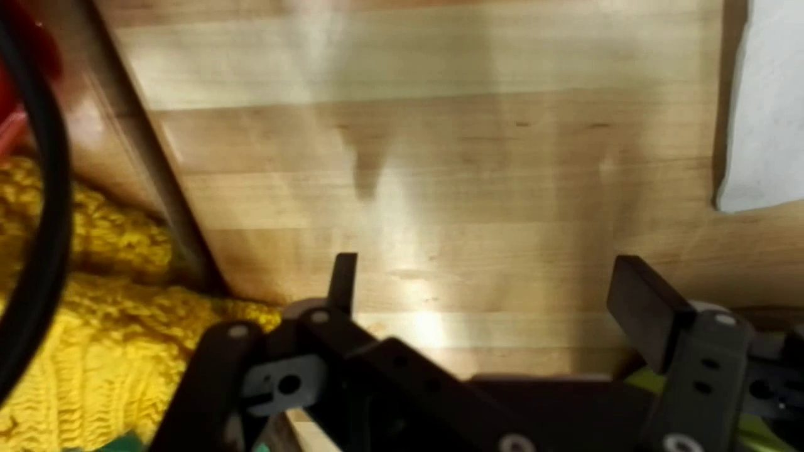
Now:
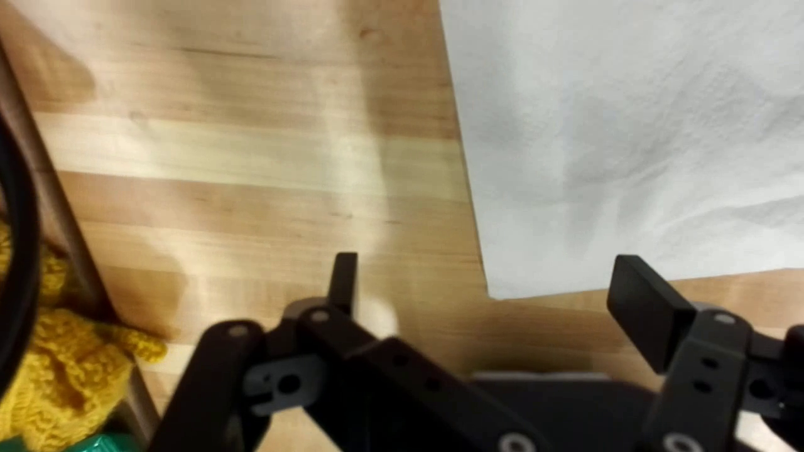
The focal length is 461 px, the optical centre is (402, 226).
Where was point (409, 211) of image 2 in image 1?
[627, 106]
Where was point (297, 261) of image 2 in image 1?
[460, 195]
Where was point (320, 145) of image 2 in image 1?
[514, 22]
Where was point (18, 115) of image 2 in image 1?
[89, 37]
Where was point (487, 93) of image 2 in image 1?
out of view
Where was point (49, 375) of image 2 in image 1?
[180, 366]
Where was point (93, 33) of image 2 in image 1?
out of view
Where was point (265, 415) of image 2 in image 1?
on the gripper
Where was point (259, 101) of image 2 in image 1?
out of view
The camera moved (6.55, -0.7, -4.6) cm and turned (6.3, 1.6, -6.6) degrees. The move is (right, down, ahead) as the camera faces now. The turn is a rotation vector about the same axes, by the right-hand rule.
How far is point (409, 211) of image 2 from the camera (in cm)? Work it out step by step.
Match in image 1: (627, 106)
Lens distortion: small
Corrected for the turn = (627, 106) rotated by (-6.3, -1.6, 6.6) degrees = (616, 185)
Parallax in x = 616 - 409 = 207 px
Pixels from centre = 616 - 402 = 214 px
Depth = (focal length · move right - pixels from centre · move ahead) / parallax = (461 · 6.55 - 214 · (-4.6)) / 207 = (3019.55 - (-984.4)) / 207 = 4003.95 / 207 = 19.3 cm
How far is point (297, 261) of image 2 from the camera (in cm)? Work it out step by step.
Match in image 1: (460, 195)
Lens distortion: small
Corrected for the turn = (460, 195) rotated by (-6.3, -1.6, 6.6) degrees = (447, 252)
Parallax in x = 447 - 297 = 150 px
Pixels from centre = 447 - 402 = 45 px
Depth = (focal length · move right - pixels from centre · move ahead) / parallax = (461 · 6.55 - 45 · (-4.6)) / 150 = (3019.55 - (-207)) / 150 = 3226.55 / 150 = 21.5 cm
